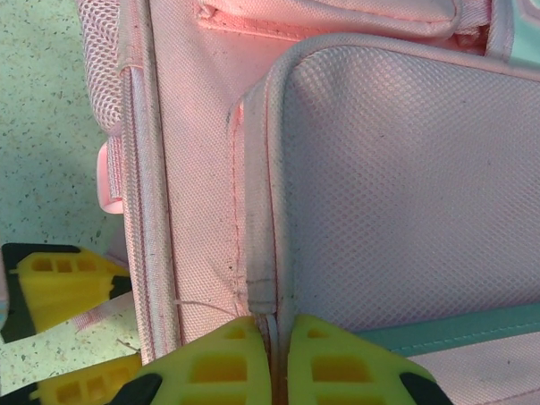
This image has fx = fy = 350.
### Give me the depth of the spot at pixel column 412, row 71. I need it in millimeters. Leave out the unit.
102

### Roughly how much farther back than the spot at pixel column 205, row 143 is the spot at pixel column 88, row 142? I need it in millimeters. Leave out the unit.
151

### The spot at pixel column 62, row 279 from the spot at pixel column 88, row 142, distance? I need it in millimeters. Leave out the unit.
118

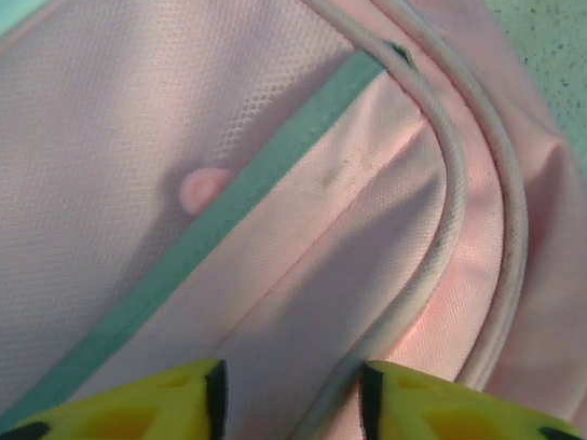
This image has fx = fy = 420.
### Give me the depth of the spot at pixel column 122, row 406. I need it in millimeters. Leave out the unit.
70

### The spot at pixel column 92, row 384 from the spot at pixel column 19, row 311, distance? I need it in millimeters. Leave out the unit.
30

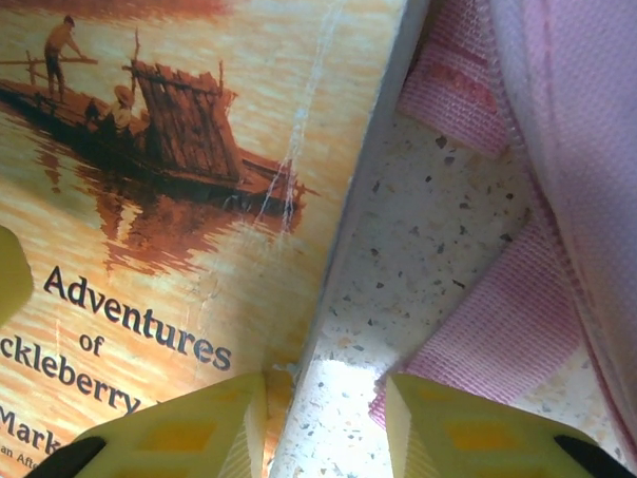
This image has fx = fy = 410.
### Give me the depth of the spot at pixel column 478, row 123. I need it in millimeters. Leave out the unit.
90

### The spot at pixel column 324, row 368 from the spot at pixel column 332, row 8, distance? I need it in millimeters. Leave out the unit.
85

